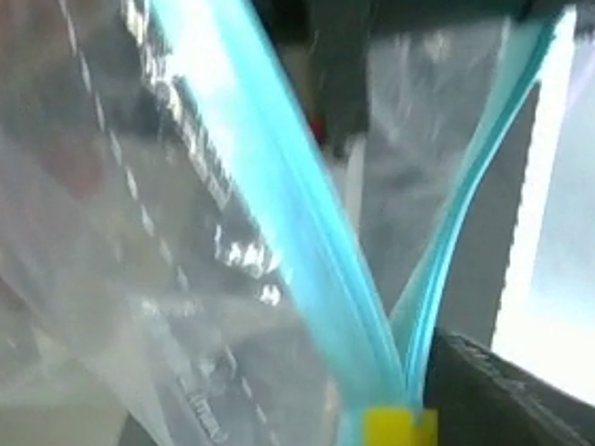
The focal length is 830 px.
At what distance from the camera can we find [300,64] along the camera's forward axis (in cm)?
16.8

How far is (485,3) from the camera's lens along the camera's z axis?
16.6 cm

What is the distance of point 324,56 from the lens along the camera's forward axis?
0.534 feet

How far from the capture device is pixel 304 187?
122 mm

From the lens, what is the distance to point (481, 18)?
171mm

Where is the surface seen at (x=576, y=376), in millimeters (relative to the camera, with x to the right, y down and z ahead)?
(131, 74, 414)

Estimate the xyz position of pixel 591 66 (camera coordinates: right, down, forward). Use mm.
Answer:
(150, -81, 455)

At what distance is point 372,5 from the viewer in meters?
0.162

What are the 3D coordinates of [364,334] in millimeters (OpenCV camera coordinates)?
(10, 17, 131)

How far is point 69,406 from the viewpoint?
0.299m

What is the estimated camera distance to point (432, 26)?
171mm

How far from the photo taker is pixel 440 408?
142 mm
